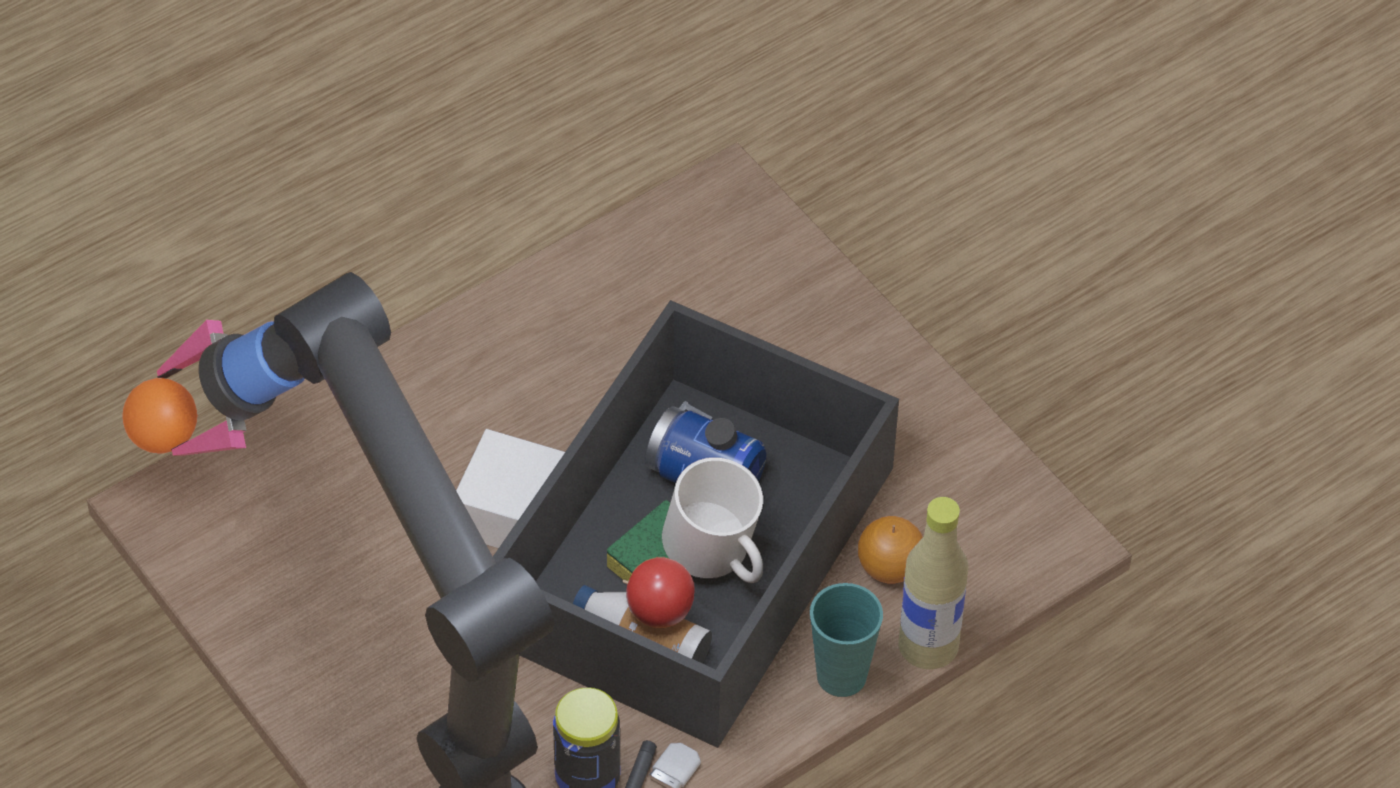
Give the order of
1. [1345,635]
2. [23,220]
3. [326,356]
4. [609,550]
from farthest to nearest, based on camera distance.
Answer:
1. [23,220]
2. [1345,635]
3. [609,550]
4. [326,356]

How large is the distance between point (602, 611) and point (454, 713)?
0.34m

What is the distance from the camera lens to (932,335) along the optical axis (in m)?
5.07

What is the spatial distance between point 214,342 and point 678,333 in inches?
19.22

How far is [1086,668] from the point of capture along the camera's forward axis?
4.76 m

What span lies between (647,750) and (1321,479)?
1518 mm

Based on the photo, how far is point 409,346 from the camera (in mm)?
4009

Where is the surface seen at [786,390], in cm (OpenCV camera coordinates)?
(8.8, -0.4, 389.7)

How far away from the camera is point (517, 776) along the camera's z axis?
12.140 feet

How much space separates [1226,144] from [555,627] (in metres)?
1.88

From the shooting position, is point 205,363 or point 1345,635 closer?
point 205,363

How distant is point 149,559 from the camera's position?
3845mm

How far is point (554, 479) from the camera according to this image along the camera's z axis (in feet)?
12.35

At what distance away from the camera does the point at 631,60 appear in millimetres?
5352

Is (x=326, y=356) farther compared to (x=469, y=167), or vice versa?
(x=469, y=167)

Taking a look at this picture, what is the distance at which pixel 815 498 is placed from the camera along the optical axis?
153.41 inches

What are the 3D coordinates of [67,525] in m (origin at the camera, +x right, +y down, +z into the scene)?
(-0.802, 0.167, 4.871)
